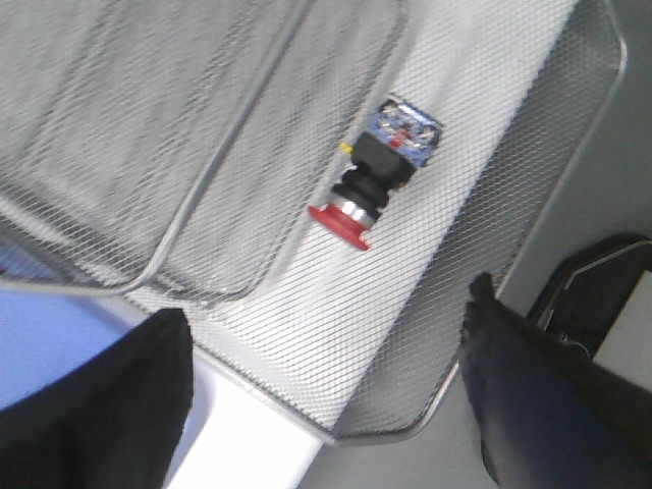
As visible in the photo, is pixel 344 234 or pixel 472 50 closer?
pixel 344 234

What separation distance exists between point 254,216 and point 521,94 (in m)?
0.213

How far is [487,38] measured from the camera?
36.7 cm

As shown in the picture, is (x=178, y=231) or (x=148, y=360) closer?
(x=148, y=360)

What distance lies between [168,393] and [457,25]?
0.350 metres

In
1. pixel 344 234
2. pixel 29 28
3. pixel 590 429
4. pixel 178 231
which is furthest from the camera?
pixel 29 28

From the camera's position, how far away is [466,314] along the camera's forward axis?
0.119 m

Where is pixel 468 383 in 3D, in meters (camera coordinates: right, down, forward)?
(0.032, 0.036, 0.113)

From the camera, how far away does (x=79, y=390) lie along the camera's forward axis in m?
0.075

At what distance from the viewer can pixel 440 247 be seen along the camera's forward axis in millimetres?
358

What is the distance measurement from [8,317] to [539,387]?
1.324 feet

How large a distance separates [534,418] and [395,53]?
333 mm

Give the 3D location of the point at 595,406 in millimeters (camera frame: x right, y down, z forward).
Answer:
(38, 26, 71)

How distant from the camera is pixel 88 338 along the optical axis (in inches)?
14.21

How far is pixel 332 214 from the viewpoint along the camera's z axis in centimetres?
24.9

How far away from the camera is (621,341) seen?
857 mm

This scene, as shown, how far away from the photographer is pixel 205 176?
0.749ft

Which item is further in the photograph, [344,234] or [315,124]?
[315,124]

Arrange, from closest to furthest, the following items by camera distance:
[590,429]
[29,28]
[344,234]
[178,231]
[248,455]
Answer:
[590,429] → [178,231] → [344,234] → [29,28] → [248,455]

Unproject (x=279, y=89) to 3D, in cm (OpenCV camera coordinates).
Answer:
(-3.6, -10.1, 38.0)

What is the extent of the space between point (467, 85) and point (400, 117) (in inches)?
5.77

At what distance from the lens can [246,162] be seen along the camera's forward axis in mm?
376

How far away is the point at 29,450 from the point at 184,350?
0.147 feet
